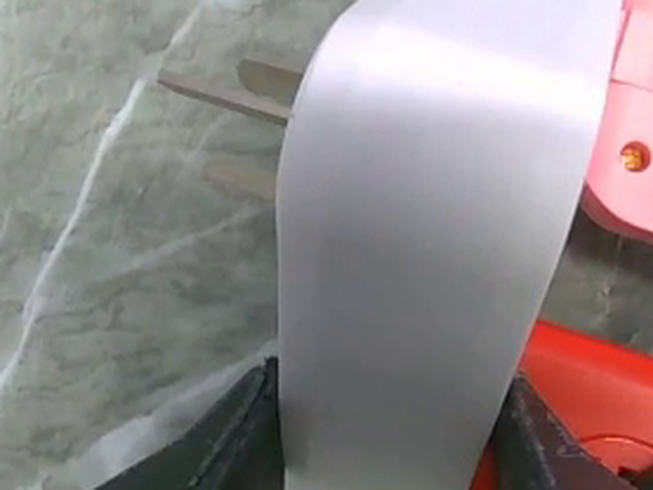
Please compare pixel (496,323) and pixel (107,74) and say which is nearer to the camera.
pixel (496,323)
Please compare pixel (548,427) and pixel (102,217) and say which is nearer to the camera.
pixel (548,427)
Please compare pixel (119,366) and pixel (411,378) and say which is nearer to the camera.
pixel (411,378)
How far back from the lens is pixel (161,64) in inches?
7.4 inches
